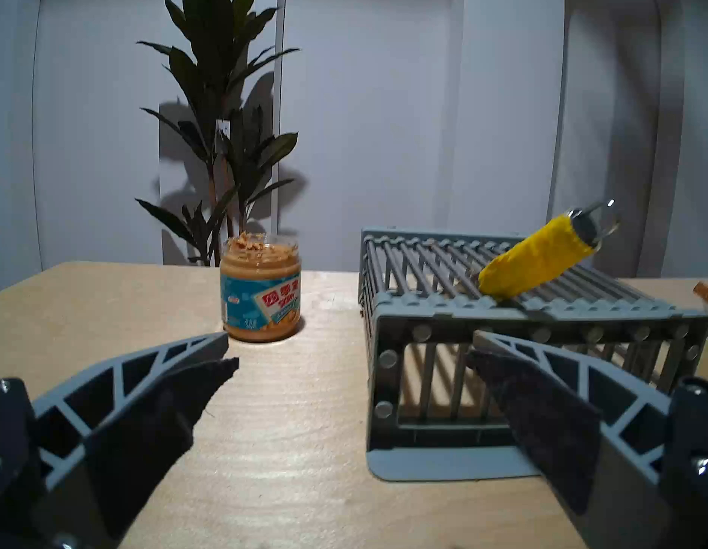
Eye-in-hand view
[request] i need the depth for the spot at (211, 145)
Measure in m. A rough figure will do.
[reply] 1.33 m.
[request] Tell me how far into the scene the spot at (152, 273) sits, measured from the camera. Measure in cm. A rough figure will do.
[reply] 49 cm.
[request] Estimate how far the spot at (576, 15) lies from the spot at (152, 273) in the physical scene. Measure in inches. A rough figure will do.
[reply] 88 in.
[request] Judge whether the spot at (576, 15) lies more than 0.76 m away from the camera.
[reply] Yes.
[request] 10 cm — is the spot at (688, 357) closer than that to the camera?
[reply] No.
